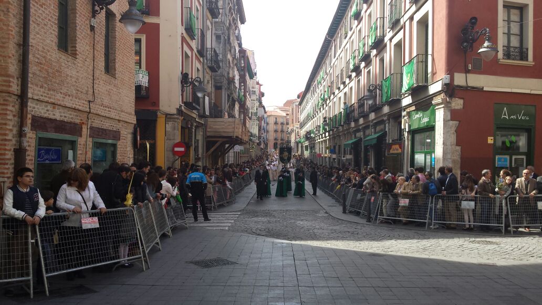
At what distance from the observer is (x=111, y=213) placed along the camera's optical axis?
275 inches

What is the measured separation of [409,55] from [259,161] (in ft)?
100

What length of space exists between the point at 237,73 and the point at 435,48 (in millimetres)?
34944

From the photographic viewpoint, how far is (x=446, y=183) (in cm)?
1228

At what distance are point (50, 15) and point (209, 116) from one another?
1945 cm

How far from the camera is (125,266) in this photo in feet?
24.1

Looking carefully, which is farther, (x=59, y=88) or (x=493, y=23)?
(x=493, y=23)

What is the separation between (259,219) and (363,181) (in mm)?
4494

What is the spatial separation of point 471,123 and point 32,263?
13646 millimetres

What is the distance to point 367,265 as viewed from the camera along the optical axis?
7.35 meters

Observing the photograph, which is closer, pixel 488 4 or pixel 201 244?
pixel 201 244

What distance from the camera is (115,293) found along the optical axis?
5.83 metres

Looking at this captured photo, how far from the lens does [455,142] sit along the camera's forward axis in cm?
1539

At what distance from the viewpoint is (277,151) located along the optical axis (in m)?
76.0

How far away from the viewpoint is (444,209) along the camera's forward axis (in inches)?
469

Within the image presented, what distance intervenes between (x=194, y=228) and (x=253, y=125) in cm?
6653

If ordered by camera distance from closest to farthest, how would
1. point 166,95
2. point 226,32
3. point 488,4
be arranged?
1. point 488,4
2. point 166,95
3. point 226,32

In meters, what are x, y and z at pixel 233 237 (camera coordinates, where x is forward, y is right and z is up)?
(10.30, -0.82, -1.88)

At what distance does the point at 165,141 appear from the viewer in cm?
2120

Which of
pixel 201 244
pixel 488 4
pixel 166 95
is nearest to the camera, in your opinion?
pixel 201 244

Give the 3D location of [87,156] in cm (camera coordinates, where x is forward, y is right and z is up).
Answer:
(1135, -449, -10)

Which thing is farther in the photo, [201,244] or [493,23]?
[493,23]

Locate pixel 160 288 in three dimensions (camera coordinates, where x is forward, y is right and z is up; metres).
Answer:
(6.05, -1.44, -1.79)
